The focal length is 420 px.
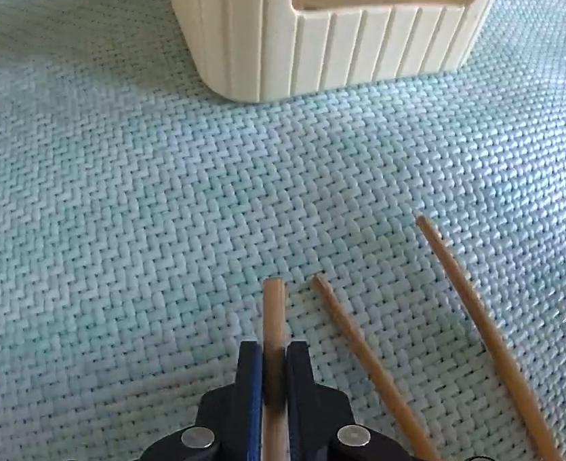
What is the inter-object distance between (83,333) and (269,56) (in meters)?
0.133

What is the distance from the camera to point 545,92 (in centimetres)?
21.9

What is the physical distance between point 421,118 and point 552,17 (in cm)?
23.1

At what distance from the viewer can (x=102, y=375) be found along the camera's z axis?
13.2 cm

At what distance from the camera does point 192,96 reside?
195mm

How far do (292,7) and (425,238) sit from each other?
106 millimetres

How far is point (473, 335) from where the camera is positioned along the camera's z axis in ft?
0.475

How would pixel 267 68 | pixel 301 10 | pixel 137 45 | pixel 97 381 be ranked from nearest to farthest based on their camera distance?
pixel 97 381, pixel 301 10, pixel 267 68, pixel 137 45

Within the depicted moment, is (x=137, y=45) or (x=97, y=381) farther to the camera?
(x=137, y=45)

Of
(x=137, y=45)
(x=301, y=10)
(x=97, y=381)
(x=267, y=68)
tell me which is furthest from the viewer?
(x=137, y=45)

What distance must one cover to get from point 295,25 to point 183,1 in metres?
0.073

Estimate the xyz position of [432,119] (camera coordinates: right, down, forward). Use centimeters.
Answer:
(7.5, -5.6, 19.6)

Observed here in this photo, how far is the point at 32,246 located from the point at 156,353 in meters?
0.072

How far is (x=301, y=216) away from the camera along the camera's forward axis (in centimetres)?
16.6

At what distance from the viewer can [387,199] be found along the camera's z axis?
17.1cm

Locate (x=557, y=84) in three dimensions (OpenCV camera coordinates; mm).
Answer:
(187, -101, 229)

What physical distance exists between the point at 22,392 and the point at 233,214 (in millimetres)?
108

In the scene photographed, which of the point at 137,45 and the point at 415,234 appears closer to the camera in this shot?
the point at 415,234

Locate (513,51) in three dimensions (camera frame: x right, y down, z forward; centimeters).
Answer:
(15.9, -12.5, 23.9)

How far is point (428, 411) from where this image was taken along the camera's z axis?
0.131 m

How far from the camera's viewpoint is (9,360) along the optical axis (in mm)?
130

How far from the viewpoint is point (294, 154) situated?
180mm

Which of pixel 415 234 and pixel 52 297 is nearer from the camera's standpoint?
pixel 52 297
